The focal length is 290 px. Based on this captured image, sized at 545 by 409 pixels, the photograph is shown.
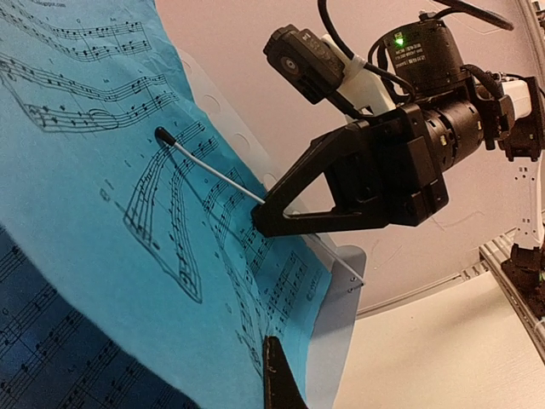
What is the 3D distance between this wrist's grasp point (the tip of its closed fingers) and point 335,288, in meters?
0.131

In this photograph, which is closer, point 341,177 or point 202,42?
point 341,177

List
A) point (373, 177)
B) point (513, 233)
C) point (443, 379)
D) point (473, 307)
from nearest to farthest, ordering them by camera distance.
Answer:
1. point (373, 177)
2. point (443, 379)
3. point (473, 307)
4. point (513, 233)

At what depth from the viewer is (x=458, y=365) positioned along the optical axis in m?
0.436

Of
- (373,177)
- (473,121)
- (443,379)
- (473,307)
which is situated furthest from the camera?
(473,307)

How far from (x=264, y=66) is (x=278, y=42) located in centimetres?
44.5

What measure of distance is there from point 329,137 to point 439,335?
2.052 ft

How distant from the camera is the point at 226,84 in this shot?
59.1 cm

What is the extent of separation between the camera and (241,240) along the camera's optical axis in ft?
0.564

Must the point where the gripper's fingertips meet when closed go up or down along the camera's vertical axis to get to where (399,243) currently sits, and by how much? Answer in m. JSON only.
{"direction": "down", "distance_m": 0.057}

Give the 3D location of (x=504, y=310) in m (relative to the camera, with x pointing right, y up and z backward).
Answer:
(0.549, -0.254, -0.466)

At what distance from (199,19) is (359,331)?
2.794 ft

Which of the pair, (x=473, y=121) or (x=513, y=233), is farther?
(x=513, y=233)

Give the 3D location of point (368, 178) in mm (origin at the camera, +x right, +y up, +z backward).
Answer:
(61, 12, -162)

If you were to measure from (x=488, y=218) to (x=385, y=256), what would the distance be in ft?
1.021

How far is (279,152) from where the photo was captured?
62.8 centimetres

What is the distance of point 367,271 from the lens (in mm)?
711

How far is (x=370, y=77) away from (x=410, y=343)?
0.639 m

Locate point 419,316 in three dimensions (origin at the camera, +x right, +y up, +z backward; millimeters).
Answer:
(388, -293, -612)

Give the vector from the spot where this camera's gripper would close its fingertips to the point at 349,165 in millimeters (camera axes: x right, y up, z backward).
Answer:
(51, 73, -74)

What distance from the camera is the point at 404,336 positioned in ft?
1.926

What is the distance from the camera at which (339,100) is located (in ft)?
0.556

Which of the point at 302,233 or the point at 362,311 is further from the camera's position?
the point at 362,311

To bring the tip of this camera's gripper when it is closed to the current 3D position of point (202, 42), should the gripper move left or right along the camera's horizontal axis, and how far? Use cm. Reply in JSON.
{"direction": "left", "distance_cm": 13.6}

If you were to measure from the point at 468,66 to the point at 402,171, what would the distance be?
139 mm

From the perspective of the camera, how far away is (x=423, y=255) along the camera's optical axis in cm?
67.1

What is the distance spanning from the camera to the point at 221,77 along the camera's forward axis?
58.6 cm
